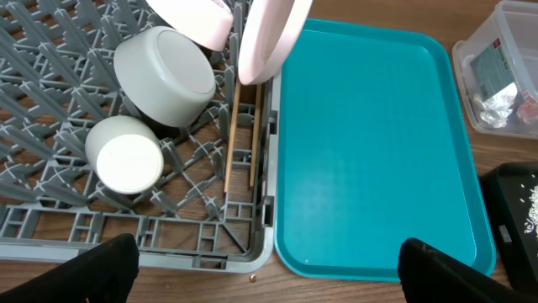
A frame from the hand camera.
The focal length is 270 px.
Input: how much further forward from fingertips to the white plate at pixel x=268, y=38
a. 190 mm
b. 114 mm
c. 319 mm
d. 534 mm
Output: c
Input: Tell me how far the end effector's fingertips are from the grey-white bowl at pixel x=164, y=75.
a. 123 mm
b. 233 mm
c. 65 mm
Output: b
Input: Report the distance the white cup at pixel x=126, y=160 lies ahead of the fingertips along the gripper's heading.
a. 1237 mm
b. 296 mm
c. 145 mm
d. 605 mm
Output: c
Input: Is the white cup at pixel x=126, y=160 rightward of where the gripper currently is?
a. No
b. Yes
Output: a
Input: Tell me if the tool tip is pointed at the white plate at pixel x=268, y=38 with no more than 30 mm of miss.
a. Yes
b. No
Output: b
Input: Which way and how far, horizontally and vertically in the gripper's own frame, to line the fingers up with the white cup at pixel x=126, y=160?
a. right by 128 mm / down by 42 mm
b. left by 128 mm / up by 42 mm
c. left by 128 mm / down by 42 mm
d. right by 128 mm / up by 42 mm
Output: c
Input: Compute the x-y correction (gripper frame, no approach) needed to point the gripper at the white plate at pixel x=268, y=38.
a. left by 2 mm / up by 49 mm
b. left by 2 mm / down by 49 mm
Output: a
